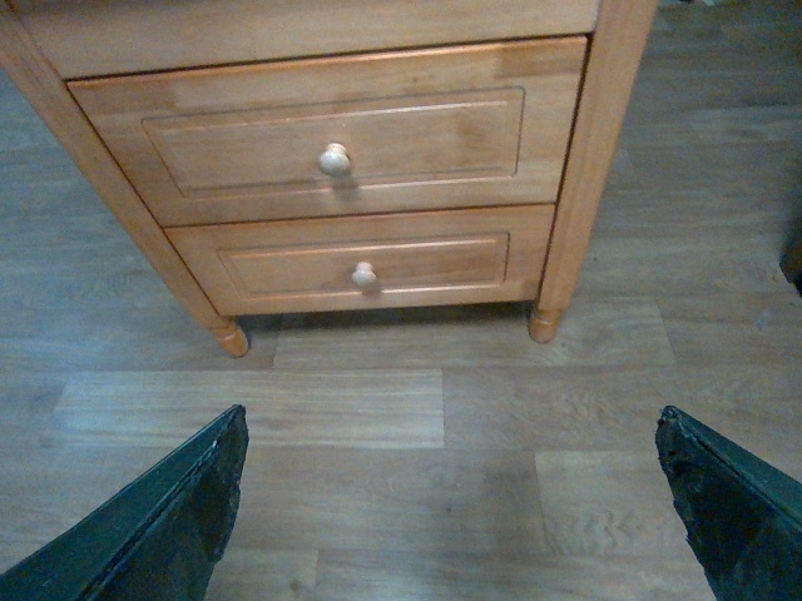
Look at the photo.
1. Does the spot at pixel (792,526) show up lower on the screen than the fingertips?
Yes
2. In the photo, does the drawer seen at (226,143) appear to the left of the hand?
Yes
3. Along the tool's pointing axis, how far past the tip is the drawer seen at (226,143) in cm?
33.1 centimetres
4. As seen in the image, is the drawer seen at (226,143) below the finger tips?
No
